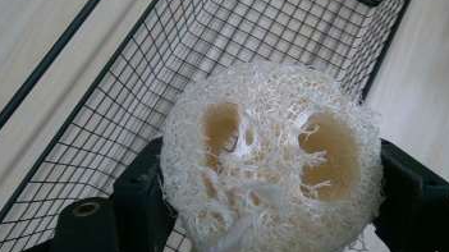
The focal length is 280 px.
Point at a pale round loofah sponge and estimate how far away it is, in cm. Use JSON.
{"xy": [275, 200], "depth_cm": 7.2}
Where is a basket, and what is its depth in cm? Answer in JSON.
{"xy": [214, 23], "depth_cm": 26.0}
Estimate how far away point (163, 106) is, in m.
0.242
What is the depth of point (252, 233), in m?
0.070
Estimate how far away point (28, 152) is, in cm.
22.6
